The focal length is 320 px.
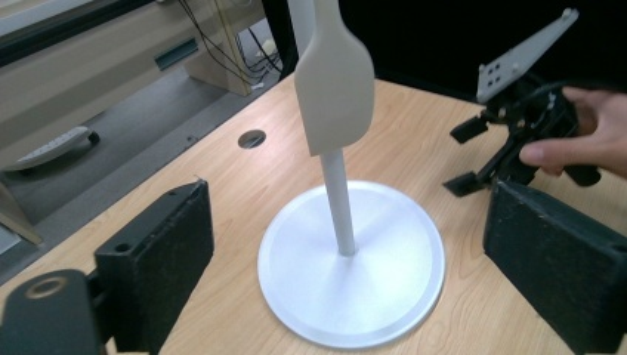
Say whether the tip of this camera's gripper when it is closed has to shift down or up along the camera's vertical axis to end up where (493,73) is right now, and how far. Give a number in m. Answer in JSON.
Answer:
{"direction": "up", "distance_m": 0.105}

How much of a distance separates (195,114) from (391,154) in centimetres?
151.4

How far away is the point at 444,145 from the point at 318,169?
183 mm

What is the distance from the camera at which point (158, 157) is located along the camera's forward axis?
1.538 metres

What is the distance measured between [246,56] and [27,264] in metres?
1.422

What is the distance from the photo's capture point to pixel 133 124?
1.769 metres

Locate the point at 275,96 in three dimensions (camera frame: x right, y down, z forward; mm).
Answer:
(-74, -157, 623)

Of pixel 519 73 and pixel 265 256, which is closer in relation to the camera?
pixel 519 73

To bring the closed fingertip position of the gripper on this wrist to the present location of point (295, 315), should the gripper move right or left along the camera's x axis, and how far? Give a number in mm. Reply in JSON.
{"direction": "left", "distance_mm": 29}

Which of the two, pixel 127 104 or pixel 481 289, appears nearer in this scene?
pixel 481 289

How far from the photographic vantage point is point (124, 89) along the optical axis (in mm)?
1320

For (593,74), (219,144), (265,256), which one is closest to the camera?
(265,256)

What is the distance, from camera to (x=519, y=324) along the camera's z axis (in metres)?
0.292

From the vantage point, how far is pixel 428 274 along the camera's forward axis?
330 mm

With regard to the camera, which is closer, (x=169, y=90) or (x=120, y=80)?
(x=120, y=80)

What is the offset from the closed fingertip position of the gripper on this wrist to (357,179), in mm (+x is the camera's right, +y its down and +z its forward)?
(50, -5, 329)

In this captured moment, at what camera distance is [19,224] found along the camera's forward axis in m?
1.206

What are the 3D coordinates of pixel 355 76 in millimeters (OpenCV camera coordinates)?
(18, -44, 138)

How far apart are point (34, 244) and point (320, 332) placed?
4.746 ft

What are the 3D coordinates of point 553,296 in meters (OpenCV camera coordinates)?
(0.054, 0.027, 0.072)

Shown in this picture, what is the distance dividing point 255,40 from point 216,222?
164.8 centimetres

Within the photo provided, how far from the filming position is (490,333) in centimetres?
29.1

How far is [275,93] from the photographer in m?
0.631

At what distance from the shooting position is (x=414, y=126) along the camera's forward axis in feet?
1.628

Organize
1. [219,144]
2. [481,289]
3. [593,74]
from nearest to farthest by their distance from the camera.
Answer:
[481,289], [219,144], [593,74]

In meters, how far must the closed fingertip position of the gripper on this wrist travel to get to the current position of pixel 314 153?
0.049

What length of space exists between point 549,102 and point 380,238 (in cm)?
20.7
